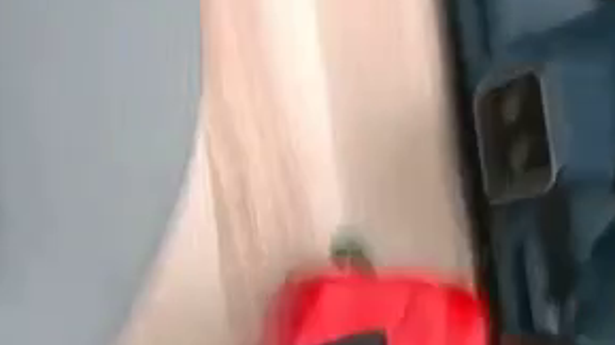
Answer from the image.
Input: Tell me the distance from the camera to the spot at pixel (x=450, y=205). (Unit: millimetres) Roughly is fine.
Output: 273 mm from the camera.
Input: From where this photo was taken, how far away is the spot at pixel (x=145, y=292) (millimetres)? Roughly is fine.
Output: Its depth is about 239 mm.
Input: What is the depth value of the spot at pixel (x=520, y=169) (millimetres)? Roughly is fine.
Output: 251 mm, roughly.
Input: How much is the distance from the spot at pixel (x=145, y=292) to the spot at pixel (x=211, y=30) (millimetres)? Roughly is fine.
Output: Roughly 96 mm.
Input: I need to know if the spot at pixel (x=211, y=30) is closer than 200 mm to the camera. Yes or no?
Output: No
Input: Along the viewing direction, how far away is the spot at pixel (x=194, y=22) (millimetres)? Roughly is fine.
Output: It's 257 mm away.
Input: Give me the range from the camera to the spot at pixel (x=399, y=233). (Unit: millimetres) Roughly is fine.
Output: I'd say 266 mm.
